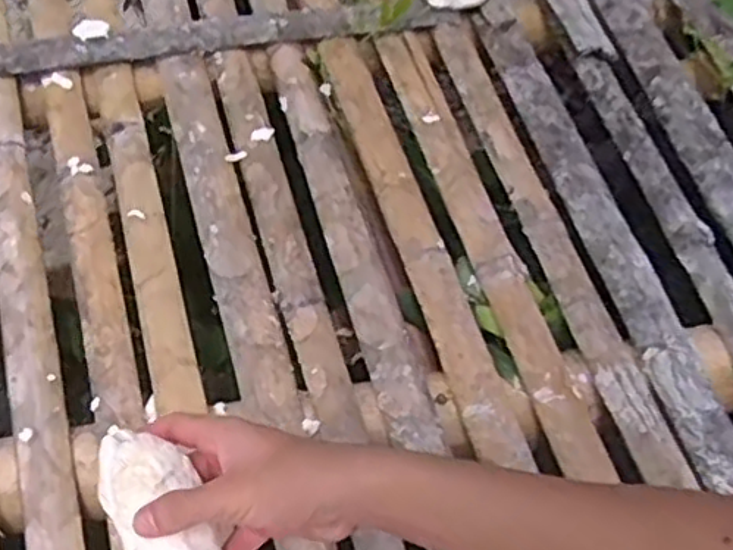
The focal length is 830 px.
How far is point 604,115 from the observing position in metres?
0.91

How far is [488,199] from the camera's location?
0.83m

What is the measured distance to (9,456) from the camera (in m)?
0.64

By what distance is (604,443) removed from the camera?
700 millimetres

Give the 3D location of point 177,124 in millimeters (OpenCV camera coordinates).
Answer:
(-193, -148, 842)

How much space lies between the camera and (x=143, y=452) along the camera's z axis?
474mm

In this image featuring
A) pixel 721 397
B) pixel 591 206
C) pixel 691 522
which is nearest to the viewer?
pixel 691 522

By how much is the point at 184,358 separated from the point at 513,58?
0.48m

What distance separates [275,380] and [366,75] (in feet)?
1.19

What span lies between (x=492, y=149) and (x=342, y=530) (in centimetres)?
49.8

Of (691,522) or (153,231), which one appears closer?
(691,522)

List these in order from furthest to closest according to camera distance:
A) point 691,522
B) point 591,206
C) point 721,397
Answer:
point 591,206, point 721,397, point 691,522

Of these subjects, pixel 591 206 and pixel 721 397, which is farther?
pixel 591 206

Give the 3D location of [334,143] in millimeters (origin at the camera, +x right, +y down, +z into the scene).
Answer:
(-38, -124, 854)

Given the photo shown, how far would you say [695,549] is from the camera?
0.38m

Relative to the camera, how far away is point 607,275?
797 millimetres

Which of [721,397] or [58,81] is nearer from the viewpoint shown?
[721,397]

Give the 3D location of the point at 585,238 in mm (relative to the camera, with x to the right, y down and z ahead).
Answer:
(191, -26, 822)

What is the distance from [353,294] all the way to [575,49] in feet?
1.23

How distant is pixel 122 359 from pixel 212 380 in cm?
8.0

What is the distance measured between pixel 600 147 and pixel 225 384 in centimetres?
44.1

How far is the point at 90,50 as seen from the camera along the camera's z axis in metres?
0.87

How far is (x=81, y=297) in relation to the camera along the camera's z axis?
2.371ft
